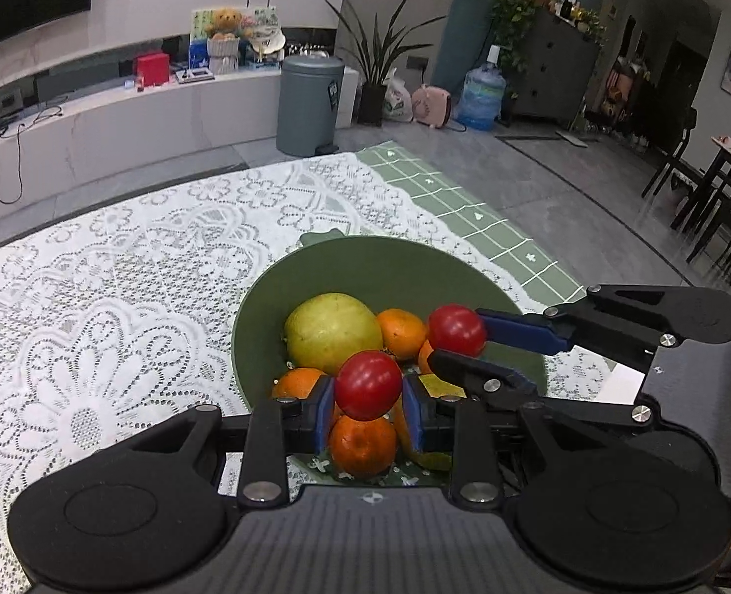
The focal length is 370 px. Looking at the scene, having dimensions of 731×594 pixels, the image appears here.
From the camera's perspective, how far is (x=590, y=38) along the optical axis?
6.897 ft

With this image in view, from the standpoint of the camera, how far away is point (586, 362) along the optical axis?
337 mm

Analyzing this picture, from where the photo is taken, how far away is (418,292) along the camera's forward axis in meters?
0.30

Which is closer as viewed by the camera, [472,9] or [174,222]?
[174,222]

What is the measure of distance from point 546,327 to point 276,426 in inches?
5.10

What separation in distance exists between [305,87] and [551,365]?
131.5 centimetres

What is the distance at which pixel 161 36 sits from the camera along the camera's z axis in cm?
109.6

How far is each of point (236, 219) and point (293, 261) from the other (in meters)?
0.19

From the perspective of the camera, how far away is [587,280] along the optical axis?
3.861ft

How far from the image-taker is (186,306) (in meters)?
0.31

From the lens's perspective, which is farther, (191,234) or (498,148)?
(498,148)

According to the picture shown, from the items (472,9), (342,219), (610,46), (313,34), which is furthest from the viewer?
(610,46)

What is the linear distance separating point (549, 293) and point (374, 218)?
0.763 ft

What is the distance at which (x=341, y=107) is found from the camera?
1601 mm

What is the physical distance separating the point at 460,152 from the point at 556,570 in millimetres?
1965

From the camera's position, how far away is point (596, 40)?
216.4cm

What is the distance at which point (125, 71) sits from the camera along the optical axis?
1131mm

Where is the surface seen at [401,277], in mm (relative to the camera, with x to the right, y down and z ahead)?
(29, -16, 296)

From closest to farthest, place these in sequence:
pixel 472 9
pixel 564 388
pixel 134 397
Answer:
1. pixel 134 397
2. pixel 564 388
3. pixel 472 9

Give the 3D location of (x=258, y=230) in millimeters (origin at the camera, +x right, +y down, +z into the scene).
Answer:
(-119, -74, 397)

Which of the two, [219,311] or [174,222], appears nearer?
[219,311]

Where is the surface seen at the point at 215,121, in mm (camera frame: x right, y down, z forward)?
(-618, -719, 1308)

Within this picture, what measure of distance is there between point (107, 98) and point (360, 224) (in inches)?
52.14
